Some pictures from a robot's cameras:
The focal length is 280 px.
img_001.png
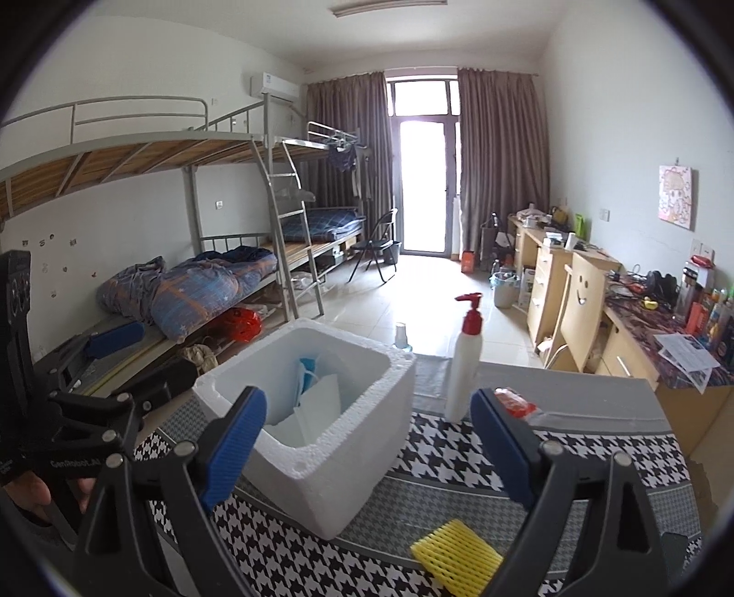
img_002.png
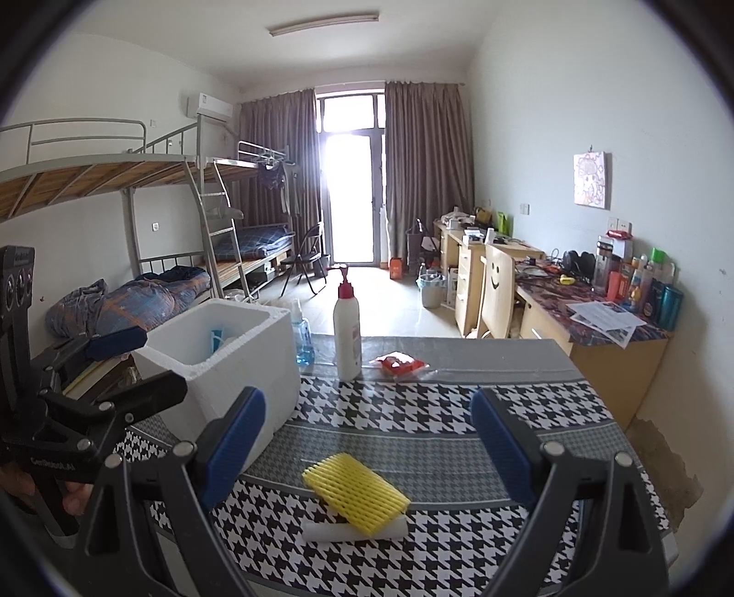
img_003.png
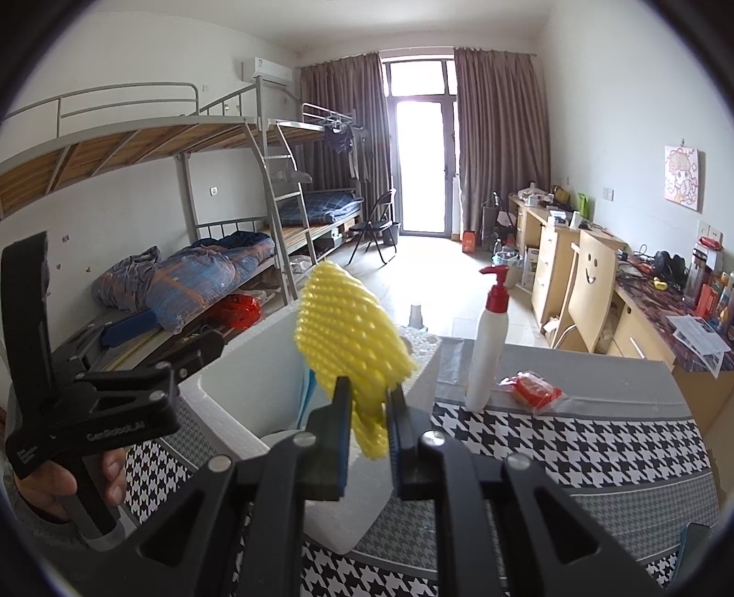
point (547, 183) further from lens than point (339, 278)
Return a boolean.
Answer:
true
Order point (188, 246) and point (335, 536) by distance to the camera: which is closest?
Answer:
point (335, 536)
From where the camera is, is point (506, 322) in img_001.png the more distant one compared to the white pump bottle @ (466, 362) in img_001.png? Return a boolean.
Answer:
true
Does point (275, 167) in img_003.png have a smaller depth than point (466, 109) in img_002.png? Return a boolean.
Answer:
true
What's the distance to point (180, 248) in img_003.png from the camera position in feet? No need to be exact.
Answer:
7 feet
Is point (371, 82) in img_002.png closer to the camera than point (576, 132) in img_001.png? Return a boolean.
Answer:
false
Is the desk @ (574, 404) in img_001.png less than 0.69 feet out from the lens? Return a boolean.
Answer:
false
